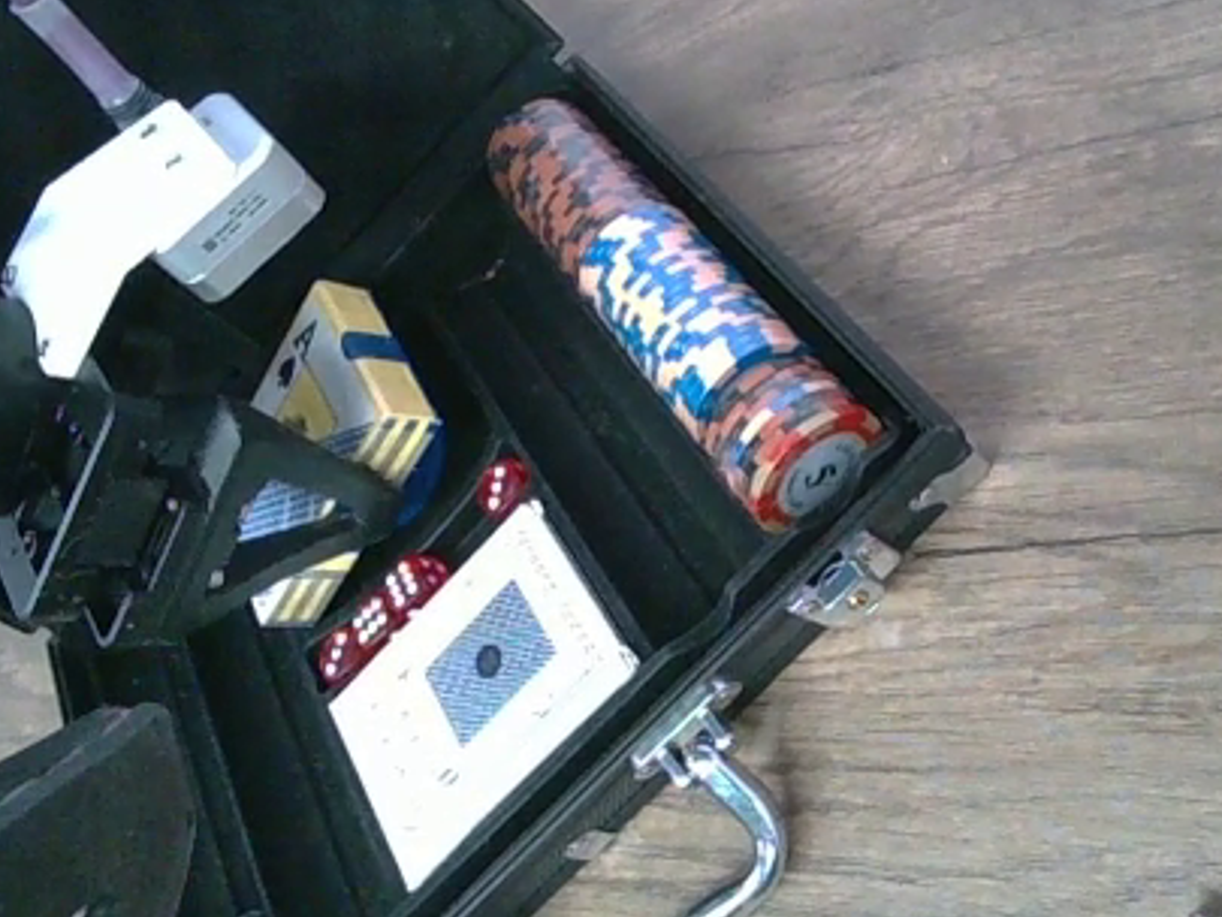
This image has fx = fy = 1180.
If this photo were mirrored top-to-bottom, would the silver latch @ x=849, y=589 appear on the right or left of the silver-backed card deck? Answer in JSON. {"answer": "right"}
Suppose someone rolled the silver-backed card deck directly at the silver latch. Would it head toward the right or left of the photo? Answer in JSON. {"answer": "right"}
